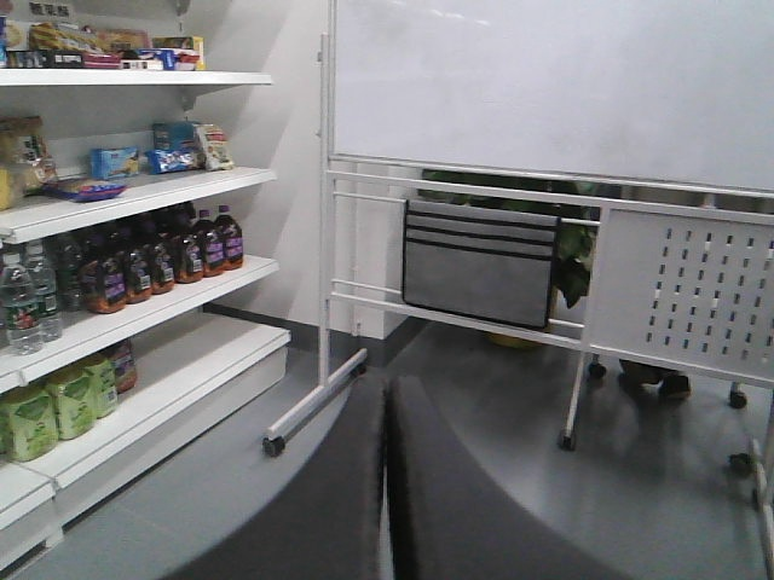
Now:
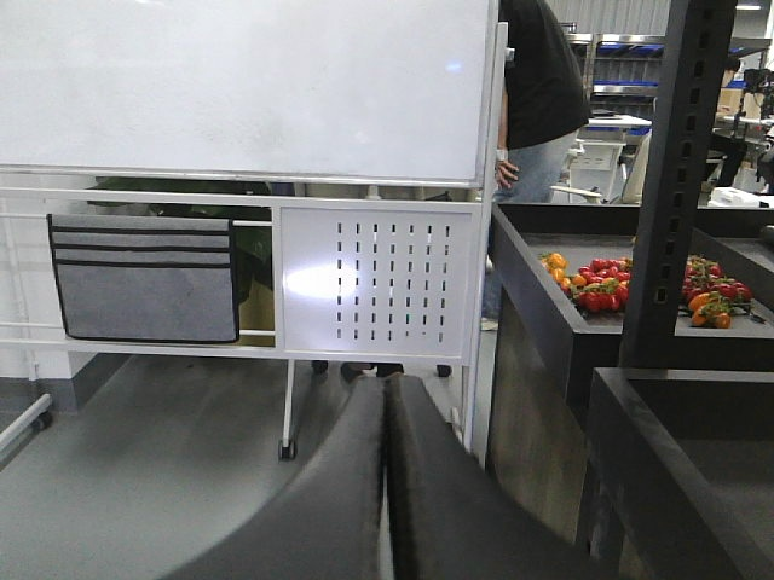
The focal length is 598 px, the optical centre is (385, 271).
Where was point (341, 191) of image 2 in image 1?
[674, 197]
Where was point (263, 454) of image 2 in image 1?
[542, 439]
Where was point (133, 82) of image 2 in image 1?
[496, 91]
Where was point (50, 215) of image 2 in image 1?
[407, 201]
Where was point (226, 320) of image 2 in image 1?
[539, 308]
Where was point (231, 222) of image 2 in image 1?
[559, 219]
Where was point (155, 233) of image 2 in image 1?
[490, 222]
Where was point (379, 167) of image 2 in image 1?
[725, 176]
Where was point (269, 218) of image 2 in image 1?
[596, 218]
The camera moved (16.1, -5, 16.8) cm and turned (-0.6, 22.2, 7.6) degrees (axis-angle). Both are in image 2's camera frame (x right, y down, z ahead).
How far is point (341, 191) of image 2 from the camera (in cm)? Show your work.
Same point in image 1: (674, 197)
Lens distortion: small
Without the rotation = (674, 197) rotated by (0.6, -22.2, -7.6) degrees = (412, 178)
Disparity in x = 412 − 341 = 71 px
Pixels from centre = 412 − 385 = 27 px
Depth = (focal length × move right − pixels from centre × move ahead) / disparity = (598 × 16.1 − 27 × 16.8) / 71 = (9627.8 − 453.6) / 71 = 9174.2 / 71 = 129.2 cm
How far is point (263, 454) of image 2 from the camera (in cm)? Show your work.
Same point in image 1: (542, 439)
Lens distortion: small
Without the rotation = (542, 439) rotated by (0.6, -22.2, -7.6) degrees = (327, 421)
Disparity in x = 327 − 263 = 64 px
Pixels from centre = 327 − 385 = -58 px
Depth = (focal length × move right − pixels from centre × move ahead) / disparity = (598 × 16.1 − (-58) × 16.8) / 64 = (9627.8 − (-974.4)) / 64 = 10602.2 / 64 = 165.7 cm
